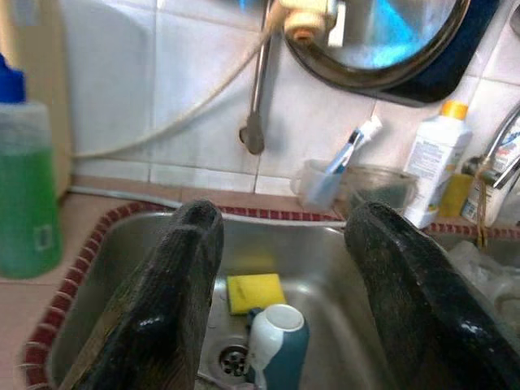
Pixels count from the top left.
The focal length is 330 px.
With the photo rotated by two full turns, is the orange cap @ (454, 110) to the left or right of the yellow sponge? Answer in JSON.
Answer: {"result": "right"}
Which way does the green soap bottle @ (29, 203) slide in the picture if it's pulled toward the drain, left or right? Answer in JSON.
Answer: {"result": "right"}
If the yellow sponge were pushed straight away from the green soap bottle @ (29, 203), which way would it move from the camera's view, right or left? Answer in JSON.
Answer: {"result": "right"}
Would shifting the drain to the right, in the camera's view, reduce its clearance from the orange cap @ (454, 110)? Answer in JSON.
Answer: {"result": "yes"}
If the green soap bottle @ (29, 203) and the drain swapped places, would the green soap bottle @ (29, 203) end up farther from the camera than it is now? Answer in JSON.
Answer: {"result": "yes"}
